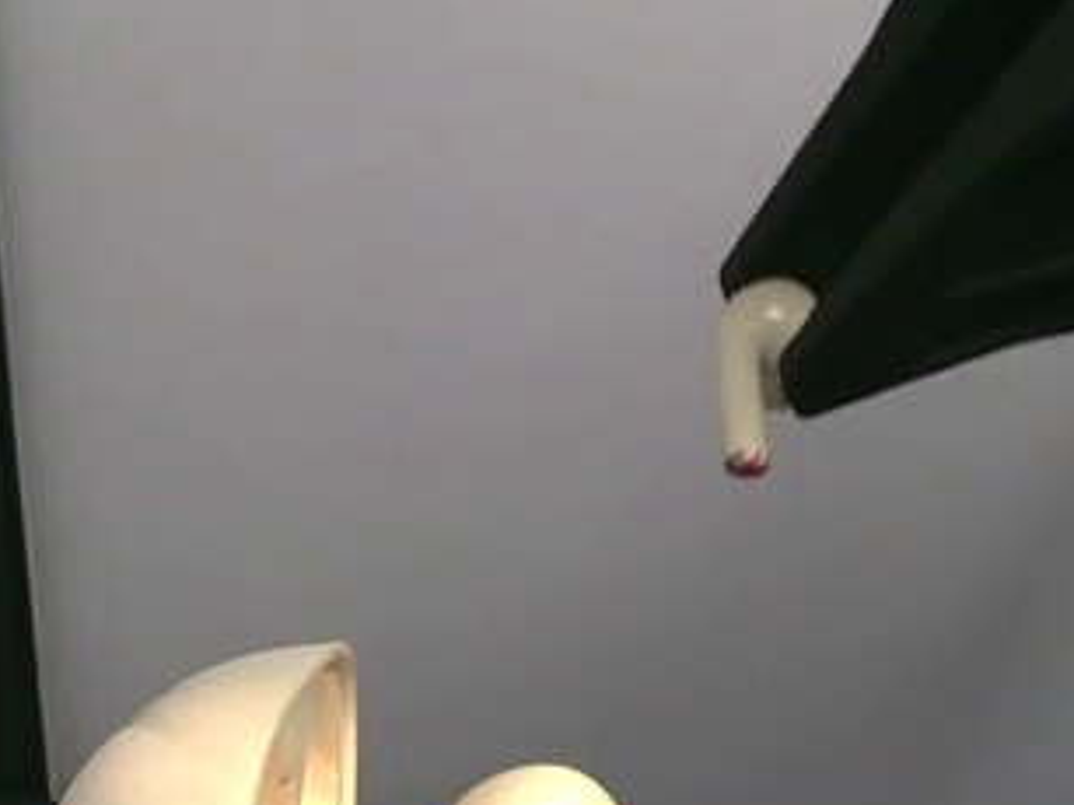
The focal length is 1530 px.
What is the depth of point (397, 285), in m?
0.818
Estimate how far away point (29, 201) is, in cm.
90.0
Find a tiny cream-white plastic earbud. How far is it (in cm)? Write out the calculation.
Pixel: (771, 313)
Edges: (724, 465), (775, 283)
Apparent size = sqrt((775 - 724)^2 + (465 - 283)^2) = 189 px
Physical size: about 2.6 cm
Distance = focal length * physical size / apparent size = 1530 * 2.6 / 189 = 21.0 cm
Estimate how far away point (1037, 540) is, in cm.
71.4
